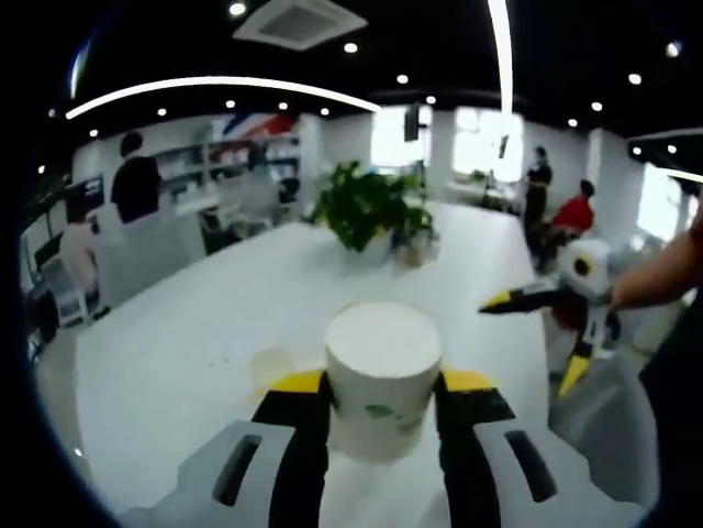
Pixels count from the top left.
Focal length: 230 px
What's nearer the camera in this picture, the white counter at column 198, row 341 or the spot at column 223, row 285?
white counter at column 198, row 341
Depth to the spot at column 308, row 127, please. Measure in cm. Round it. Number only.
520
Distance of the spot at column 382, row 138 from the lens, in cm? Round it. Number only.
516
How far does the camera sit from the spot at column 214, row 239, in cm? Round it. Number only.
218
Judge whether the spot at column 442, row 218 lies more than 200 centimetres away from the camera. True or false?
false
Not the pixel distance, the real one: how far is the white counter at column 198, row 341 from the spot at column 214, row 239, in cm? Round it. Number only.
232
